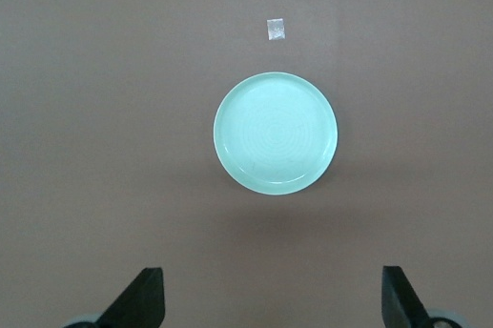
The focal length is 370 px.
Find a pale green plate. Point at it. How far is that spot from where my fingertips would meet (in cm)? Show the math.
Where the fingertips would meet: pixel (273, 275), depth ≈ 16.4 cm
Pale green plate: pixel (276, 133), depth ≈ 56.6 cm
Forward = object depth - fingertip depth = 56.6 - 16.4 = 40.2 cm
Right of the fingertips ≈ -2.1 cm
Down from the fingertips ≈ -6.5 cm
Straight-line distance = sqrt(forward^2 + right^2 + down^2) = sqrt(40.2^2 + (-2.1)^2 + (-6.5)^2) = 40.8 cm
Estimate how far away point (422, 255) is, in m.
0.59
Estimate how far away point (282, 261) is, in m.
0.59
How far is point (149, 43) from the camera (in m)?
0.55
